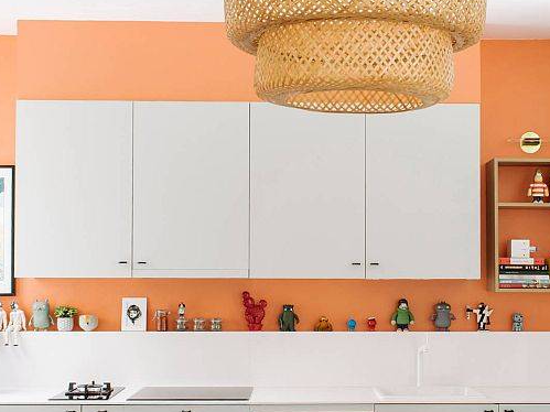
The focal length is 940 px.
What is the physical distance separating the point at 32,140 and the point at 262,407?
67.3 inches

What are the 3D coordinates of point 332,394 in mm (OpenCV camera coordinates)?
(277, 910, 4467)

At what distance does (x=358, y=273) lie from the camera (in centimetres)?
456

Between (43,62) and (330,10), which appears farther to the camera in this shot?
(43,62)

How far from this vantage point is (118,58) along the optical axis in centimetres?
486

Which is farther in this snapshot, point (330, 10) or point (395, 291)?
point (395, 291)

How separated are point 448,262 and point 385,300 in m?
0.52

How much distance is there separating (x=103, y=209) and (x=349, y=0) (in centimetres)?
318

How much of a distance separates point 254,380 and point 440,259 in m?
1.15

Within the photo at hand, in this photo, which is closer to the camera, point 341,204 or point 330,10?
point 330,10

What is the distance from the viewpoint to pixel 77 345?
4838 millimetres

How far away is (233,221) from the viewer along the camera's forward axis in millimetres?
4581

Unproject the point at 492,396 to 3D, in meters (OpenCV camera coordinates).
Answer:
(1.04, 0.91, 4.40)

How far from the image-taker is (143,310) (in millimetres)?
4879

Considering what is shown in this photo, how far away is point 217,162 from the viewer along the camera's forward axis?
460cm

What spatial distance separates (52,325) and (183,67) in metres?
1.50

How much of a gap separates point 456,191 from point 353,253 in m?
0.60

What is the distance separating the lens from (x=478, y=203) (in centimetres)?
459

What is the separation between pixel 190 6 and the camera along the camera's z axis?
4.56 meters

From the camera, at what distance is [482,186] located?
4.99 meters

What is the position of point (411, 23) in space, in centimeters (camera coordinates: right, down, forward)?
(24, -32, 164)
